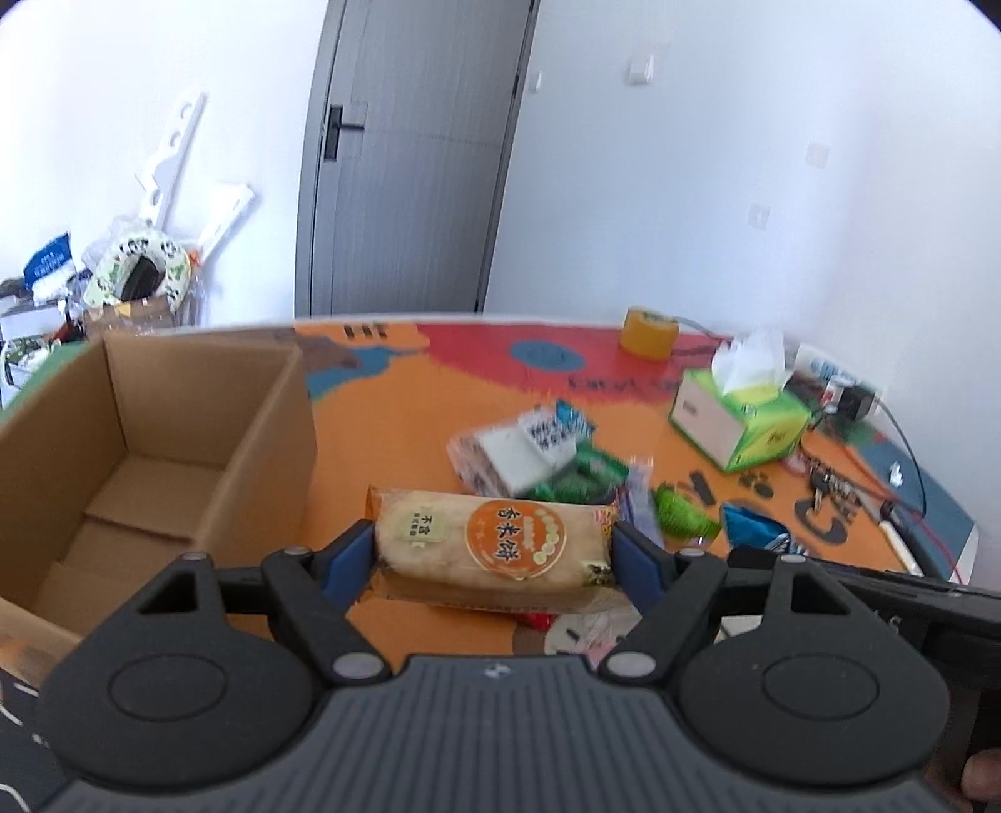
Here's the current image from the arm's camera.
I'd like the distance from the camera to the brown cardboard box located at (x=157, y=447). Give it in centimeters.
Around 26.3 cm
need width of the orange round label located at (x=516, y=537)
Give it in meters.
Around 0.030 m
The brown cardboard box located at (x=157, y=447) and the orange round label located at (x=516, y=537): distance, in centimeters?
Around 27.4 cm
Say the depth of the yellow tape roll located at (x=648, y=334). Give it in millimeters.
Around 608 mm
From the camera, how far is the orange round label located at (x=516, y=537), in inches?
Around 5.4 in
